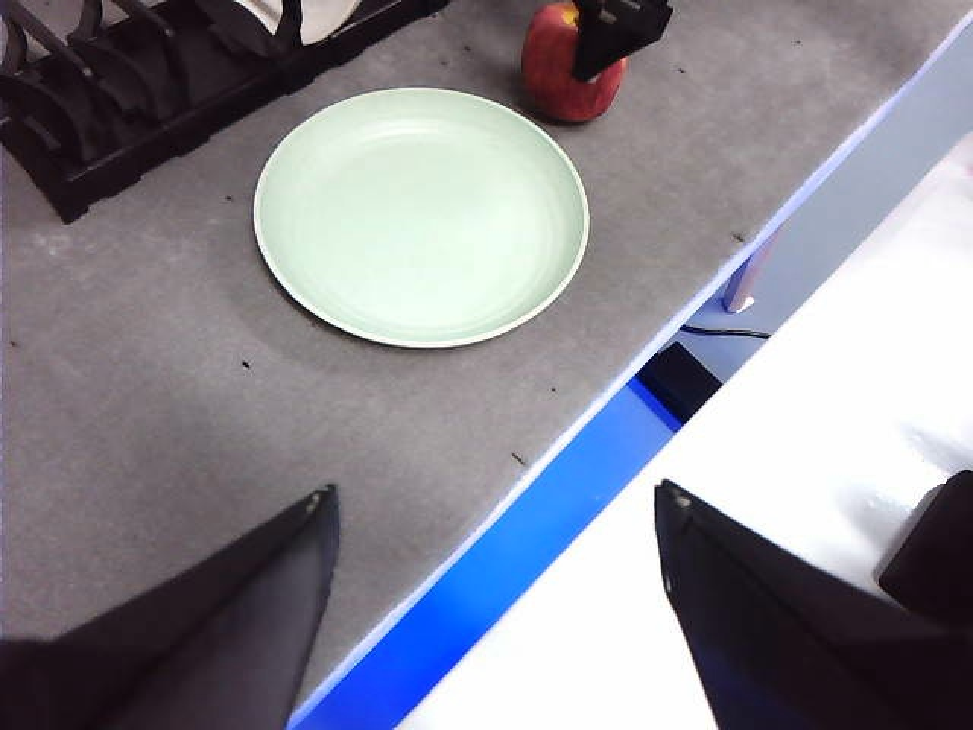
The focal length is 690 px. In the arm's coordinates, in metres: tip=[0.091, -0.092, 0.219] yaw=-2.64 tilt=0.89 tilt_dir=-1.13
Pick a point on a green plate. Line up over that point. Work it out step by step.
Green plate: pixel (420, 213)
Going straight down, the gripper lands at: (464, 660)
Gap right in the image ≈ -0.034 m
Gap up in the image ≈ 0.260 m
Image right, in the arm's axes = (cos(yaw), sin(yaw)) = (cos(-2.64), sin(-2.64)) = (-0.877, -0.481)
Image up, in the arm's axes = (-sin(yaw), cos(yaw)) = (0.481, -0.877)
Move = gap right × image right + gap up × image up = -0.034 × (-0.877, -0.481) + 0.260 × (0.481, -0.877) = (0.155, -0.212) m
Target = tip + move = (0.091, -0.092) + (0.155, -0.212) = (0.246, -0.304) m
Length of the move = √(0.155² + (-0.212)²) = 0.263 m
Lined up to begin with (within 0.02 m)? 0.263 ≥ 0.02, so no
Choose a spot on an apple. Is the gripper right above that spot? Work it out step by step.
Apple: pixel (569, 99)
Going straight down, the gripper lands at: (464, 660)
Gap right in the image ≈ 0.061 m
Gap up in the image ≈ 0.342 m
Image right, in the arm's axes = (cos(yaw), sin(yaw)) = (cos(-2.64), sin(-2.64)) = (-0.877, -0.481)
Image up, in the arm's axes = (-sin(yaw), cos(yaw)) = (0.481, -0.877)
Move = gap right × image right + gap up × image up = 0.061 × (-0.877, -0.481) + 0.342 × (0.481, -0.877) = (0.111, -0.329) m
Target = tip + move = (0.091, -0.092) + (0.111, -0.329) = (0.202, -0.421) m
Length of the move = √(0.111² + (-0.329)²) = 0.347 m
Lined up (within 0.02 m)? 0.347 ≥ 0.02, so no
